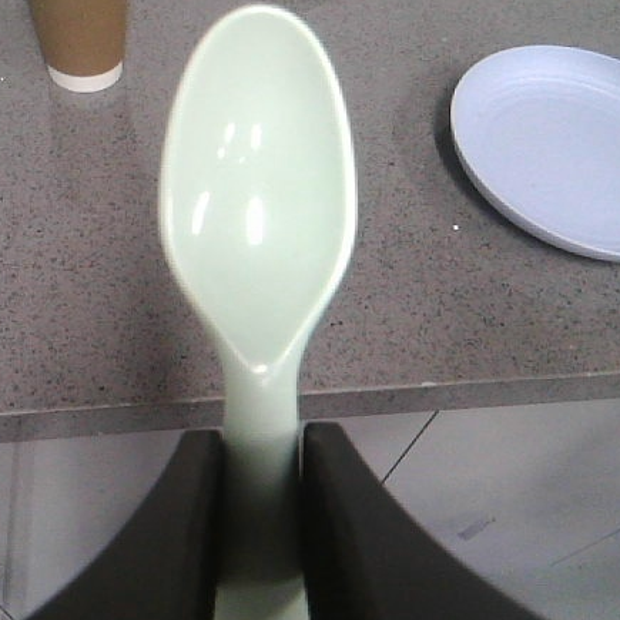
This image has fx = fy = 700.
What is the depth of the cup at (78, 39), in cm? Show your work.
Real size ~ 6.1 cm
Endpoints: (39, 39), (123, 39)
Size in the image = 123 - 39 = 84 px
Depth = focal length * real size / size in the image = 700 * 6.1 / 84 = 50.8 cm
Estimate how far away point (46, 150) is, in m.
0.519
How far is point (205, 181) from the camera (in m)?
0.121
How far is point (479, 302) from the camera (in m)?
0.484
